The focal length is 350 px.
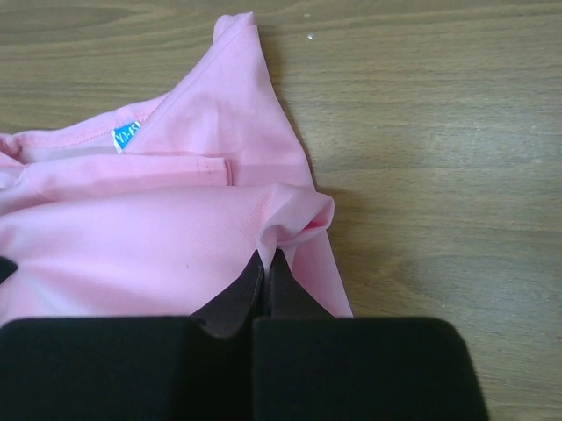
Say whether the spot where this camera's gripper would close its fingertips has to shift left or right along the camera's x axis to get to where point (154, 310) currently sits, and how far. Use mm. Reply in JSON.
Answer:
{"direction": "left", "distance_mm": 60}

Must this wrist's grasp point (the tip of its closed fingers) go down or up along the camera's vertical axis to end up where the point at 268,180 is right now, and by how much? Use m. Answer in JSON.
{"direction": "up", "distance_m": 0.037}

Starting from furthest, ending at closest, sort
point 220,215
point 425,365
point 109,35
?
point 109,35, point 220,215, point 425,365

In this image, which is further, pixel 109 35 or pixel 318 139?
pixel 109 35

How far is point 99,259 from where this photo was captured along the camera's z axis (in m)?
0.190

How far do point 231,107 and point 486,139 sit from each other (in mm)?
126

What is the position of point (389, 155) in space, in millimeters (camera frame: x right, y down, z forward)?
(54, -29, 174)

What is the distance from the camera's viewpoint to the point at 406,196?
174 mm

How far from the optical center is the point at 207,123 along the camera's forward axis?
0.187m

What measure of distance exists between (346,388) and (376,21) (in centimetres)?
18.0

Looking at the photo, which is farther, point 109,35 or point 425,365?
point 109,35

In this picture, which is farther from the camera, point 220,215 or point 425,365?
point 220,215

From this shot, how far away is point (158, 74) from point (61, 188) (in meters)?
0.094

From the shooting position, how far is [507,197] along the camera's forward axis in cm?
16.1

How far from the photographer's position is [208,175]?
0.627 feet

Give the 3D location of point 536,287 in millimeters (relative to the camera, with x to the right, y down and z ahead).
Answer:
(120, 36, 162)

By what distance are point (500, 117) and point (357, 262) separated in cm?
9.7

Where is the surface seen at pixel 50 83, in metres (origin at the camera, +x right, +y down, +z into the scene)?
(-0.159, -0.088, 0.233)

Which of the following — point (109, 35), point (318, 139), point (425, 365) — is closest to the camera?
point (425, 365)

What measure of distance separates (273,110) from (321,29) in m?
0.048

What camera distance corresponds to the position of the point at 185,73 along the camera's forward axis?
7.94 inches

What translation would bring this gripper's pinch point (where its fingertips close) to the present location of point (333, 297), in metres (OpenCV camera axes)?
(0.033, 0.026, 0.037)

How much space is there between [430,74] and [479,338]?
133mm

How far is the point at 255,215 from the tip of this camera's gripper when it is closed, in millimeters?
20

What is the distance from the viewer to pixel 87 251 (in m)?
0.193

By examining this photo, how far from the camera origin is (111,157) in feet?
0.674

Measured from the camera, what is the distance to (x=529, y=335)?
16.5 cm
